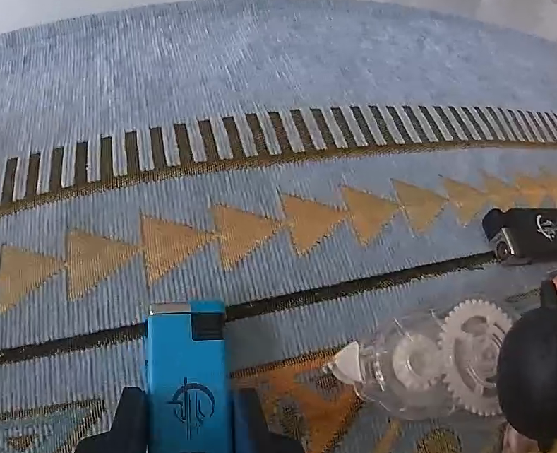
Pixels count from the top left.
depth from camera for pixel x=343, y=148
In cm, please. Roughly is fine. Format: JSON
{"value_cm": 19}
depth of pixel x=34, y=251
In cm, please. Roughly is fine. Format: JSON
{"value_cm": 14}
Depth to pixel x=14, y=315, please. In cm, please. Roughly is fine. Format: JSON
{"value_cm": 12}
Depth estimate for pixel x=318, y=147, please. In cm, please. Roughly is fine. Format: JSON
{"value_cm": 18}
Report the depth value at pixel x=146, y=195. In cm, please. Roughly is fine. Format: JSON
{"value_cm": 16}
